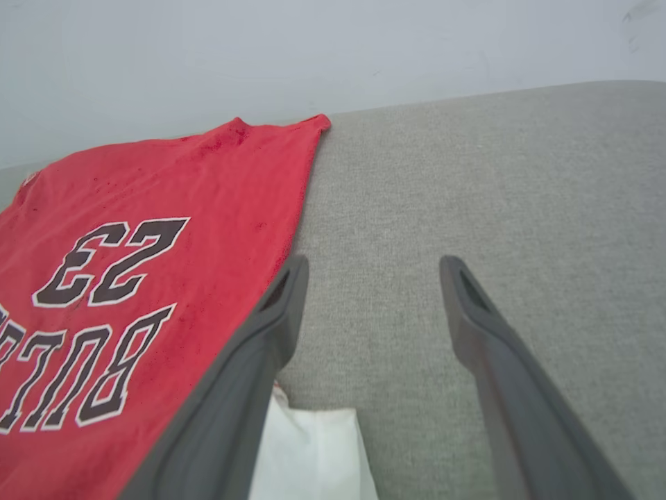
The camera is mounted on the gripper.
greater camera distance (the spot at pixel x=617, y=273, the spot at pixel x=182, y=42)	The spot at pixel x=182, y=42.
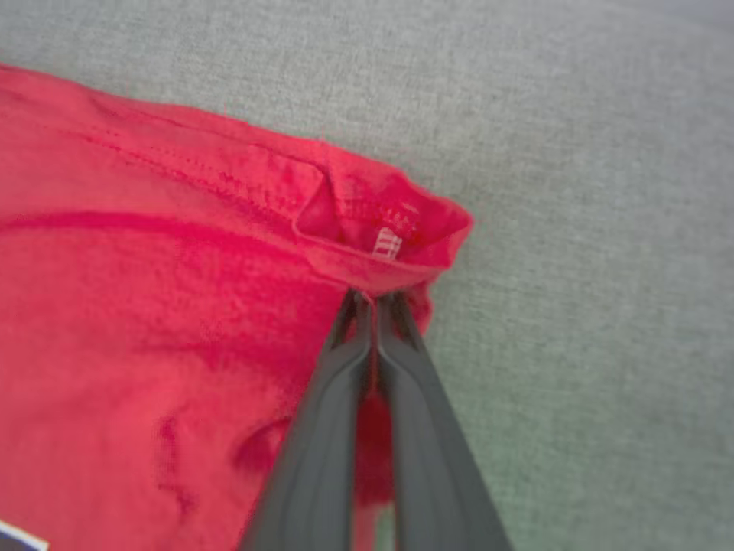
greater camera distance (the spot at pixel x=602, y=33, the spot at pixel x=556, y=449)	The spot at pixel x=602, y=33.
